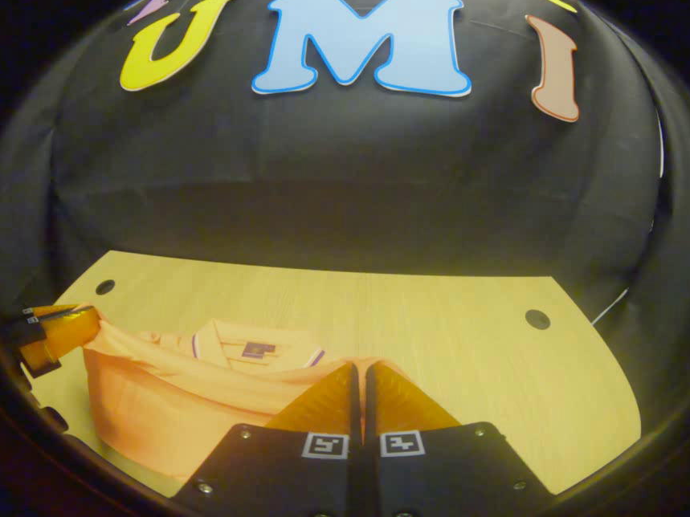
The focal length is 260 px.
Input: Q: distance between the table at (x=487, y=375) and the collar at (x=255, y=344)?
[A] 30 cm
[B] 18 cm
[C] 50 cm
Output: A
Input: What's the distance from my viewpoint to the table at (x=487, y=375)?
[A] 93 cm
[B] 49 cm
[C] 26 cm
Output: C
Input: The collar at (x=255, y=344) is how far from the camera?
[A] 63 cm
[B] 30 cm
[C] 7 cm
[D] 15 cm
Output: B
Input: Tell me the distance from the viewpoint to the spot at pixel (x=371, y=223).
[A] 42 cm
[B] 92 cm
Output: A
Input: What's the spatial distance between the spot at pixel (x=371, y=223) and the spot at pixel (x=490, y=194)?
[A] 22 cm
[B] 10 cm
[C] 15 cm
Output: A
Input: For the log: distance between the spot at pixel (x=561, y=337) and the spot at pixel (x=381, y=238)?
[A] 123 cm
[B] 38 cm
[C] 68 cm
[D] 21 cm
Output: B
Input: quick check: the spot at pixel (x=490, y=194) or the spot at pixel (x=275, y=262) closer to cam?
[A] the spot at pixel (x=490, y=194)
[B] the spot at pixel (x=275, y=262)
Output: A
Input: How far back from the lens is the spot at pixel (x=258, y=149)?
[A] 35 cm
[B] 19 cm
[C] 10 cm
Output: A
